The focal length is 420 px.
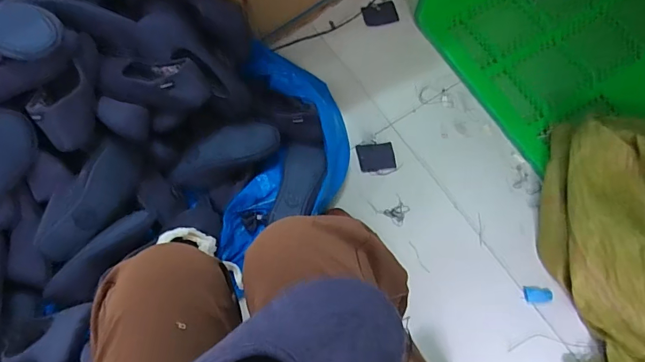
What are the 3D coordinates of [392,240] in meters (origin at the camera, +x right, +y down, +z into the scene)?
(0.141, 0.120, 0.854)

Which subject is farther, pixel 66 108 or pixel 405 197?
pixel 405 197

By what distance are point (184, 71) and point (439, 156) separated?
54.8 cm

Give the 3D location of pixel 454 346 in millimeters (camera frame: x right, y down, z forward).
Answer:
(247, 311, 790)

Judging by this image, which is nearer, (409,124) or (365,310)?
(365,310)

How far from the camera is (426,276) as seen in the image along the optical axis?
831 mm

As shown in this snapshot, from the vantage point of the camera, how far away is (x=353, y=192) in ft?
2.907

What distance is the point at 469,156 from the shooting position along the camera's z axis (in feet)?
3.029

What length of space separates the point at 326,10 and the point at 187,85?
0.455m

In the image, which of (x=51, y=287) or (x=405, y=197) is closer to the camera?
(x=51, y=287)

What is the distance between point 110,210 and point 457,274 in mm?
664

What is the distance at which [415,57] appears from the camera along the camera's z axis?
998 millimetres

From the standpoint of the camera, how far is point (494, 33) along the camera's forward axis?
1017 mm

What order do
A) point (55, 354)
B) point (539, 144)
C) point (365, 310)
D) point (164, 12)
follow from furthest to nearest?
point (539, 144) → point (164, 12) → point (55, 354) → point (365, 310)

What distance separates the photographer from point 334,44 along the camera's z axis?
3.240 ft

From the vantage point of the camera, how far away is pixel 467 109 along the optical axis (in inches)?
37.86

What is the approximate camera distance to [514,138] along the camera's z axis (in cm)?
94.0

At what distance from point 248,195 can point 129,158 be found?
0.749 feet

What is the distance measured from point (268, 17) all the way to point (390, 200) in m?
0.468

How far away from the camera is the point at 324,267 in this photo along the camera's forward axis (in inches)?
13.87

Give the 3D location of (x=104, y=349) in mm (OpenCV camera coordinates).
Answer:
(-182, 140, 341)

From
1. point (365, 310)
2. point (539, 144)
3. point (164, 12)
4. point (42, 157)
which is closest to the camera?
point (365, 310)

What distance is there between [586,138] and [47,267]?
101.2 cm
